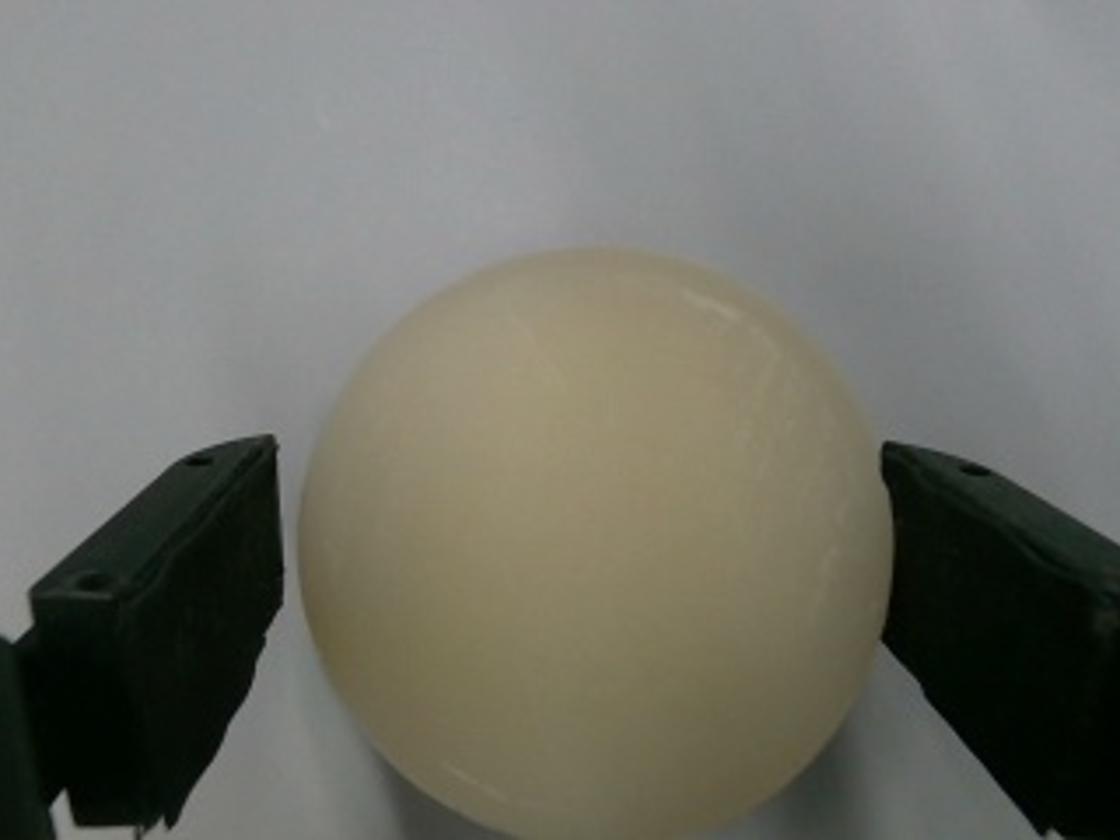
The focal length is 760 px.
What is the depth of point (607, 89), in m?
0.121
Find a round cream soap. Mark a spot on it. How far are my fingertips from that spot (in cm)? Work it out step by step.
Where the fingertips would meet: at (555, 478), depth ≈ 11.2 cm
Round cream soap: at (596, 533), depth ≈ 7.9 cm
Ahead = object depth - fingertip depth = 7.9 - 11.2 = -3.3 cm
Right of the fingertips ≈ 0.2 cm
Down from the fingertips ≈ 0.3 cm
Distance = √(ahead² + right² + down²) = √((-3.3)² + 0.2² + 0.3²) = 3.3 cm
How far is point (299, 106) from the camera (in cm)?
12.3
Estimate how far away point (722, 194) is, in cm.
11.8
